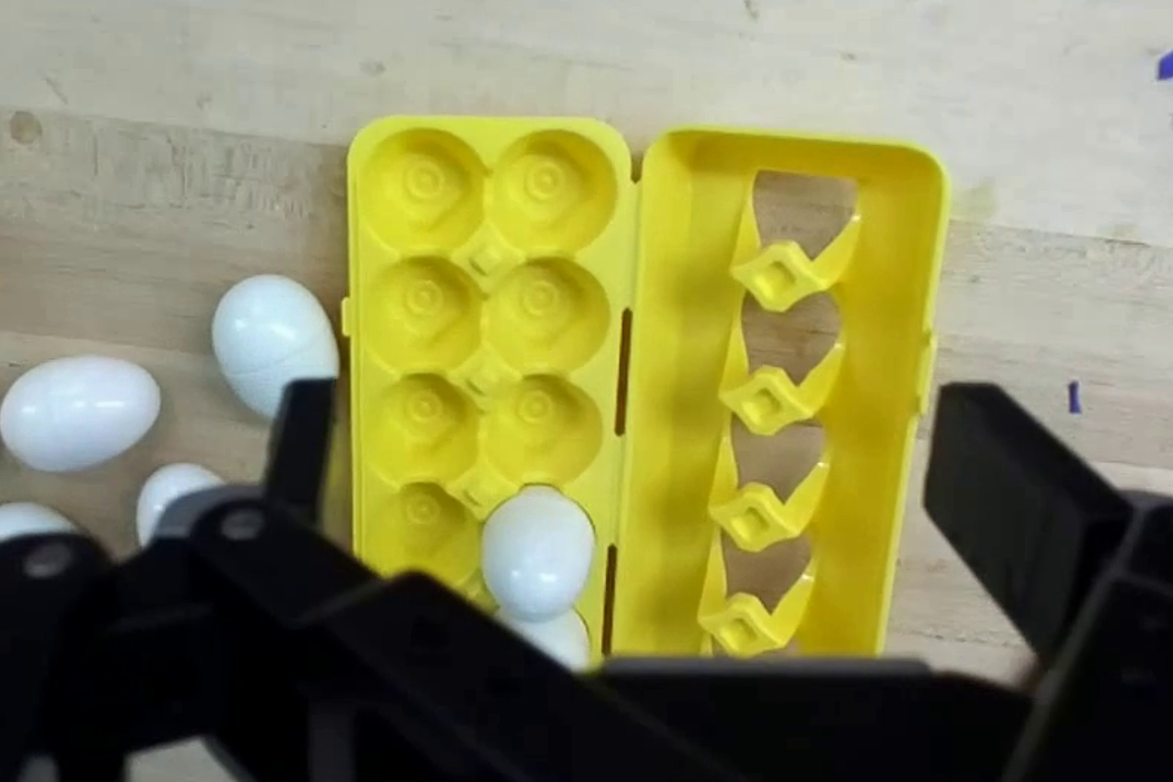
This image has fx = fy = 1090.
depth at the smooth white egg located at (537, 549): 16 inches
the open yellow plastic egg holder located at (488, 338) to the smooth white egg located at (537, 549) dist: 3 inches
